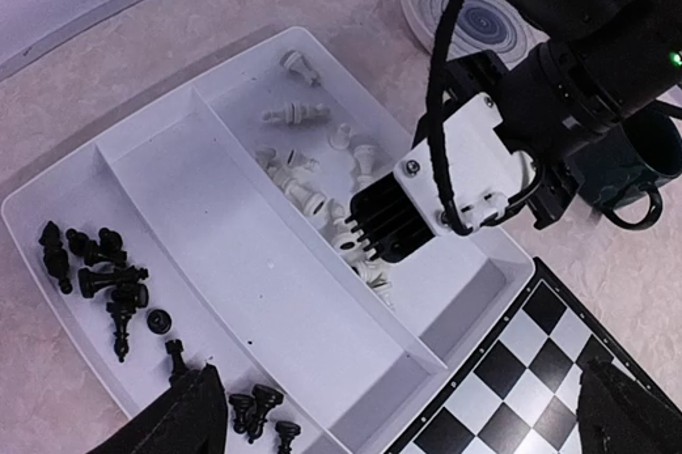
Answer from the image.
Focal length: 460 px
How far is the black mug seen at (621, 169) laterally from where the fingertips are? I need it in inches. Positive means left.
-7.7

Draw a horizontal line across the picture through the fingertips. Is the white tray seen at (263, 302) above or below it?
above

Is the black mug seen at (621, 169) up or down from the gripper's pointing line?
down

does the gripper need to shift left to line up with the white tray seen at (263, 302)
yes

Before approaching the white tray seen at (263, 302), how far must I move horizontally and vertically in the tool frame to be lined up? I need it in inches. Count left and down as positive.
3.3, 4.6

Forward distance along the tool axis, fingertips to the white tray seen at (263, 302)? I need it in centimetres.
15.4

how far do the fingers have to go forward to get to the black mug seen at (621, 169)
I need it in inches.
10.4

